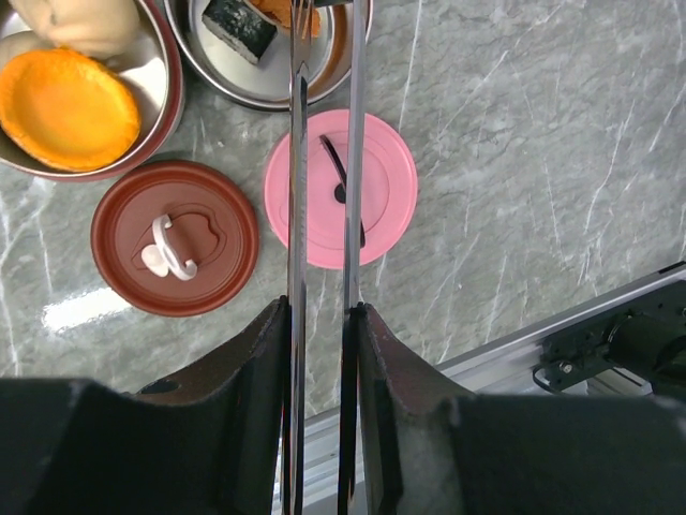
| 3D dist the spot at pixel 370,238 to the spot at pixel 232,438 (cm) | 28.0 |
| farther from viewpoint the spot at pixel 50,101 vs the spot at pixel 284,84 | spot at pixel 284,84 |
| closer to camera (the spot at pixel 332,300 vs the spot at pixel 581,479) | spot at pixel 581,479 |
